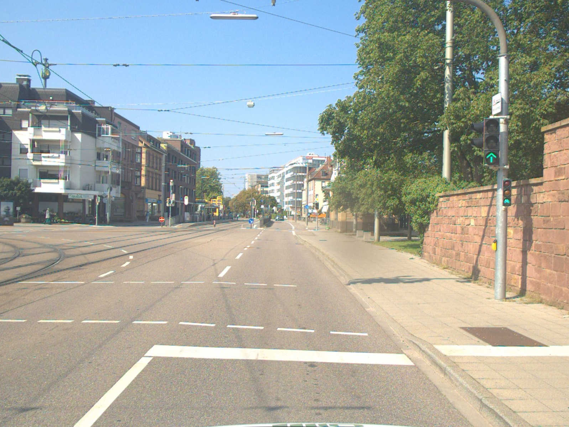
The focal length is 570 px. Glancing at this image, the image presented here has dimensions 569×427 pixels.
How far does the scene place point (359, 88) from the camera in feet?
69.3

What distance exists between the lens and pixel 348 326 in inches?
320

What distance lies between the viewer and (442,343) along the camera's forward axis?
6.59 m

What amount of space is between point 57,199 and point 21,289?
59.6 meters

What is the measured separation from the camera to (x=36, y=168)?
6627cm

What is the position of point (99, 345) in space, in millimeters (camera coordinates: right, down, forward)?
(-2117, 1439, 6603)

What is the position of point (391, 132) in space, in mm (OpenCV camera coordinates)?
(4093, -2969, 21988)

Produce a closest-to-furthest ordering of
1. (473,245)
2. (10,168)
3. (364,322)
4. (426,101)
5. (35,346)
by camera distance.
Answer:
(35,346) → (364,322) → (473,245) → (426,101) → (10,168)

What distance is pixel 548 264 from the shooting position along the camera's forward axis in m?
9.97

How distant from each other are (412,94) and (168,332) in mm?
16600

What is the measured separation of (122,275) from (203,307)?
5.97m

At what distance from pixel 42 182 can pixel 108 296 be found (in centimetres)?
5905

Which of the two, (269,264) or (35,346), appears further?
(269,264)

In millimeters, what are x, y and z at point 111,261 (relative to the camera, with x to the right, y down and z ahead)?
(-5574, 1482, 18581)

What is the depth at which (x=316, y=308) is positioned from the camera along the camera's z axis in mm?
9589

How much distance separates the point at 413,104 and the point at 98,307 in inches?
555

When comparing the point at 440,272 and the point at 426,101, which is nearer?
the point at 440,272

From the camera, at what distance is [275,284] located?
12681 millimetres

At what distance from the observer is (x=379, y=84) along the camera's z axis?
23678 mm

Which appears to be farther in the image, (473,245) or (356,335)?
(473,245)

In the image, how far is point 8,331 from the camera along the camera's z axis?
291 inches

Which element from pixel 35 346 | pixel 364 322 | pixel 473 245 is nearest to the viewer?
pixel 35 346

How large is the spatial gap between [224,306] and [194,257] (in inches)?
434
